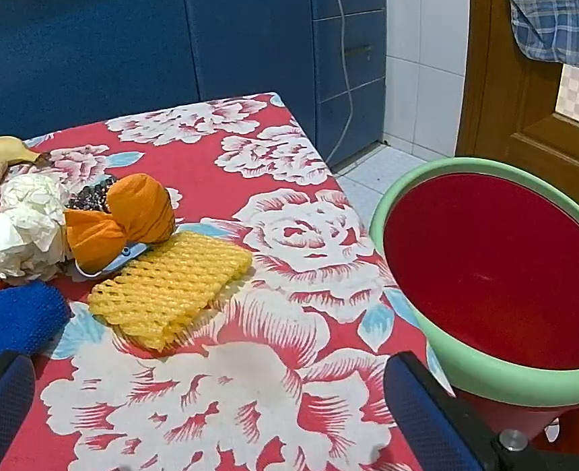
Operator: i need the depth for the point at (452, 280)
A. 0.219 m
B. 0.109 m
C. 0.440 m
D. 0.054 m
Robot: C
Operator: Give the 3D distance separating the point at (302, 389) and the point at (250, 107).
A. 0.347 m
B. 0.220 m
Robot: A
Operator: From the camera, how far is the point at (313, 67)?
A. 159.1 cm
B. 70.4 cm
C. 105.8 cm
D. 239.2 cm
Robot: C
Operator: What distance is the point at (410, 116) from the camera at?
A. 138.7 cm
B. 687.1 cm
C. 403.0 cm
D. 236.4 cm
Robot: A
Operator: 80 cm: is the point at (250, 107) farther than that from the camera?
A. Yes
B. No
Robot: B
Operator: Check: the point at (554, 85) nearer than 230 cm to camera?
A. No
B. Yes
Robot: B
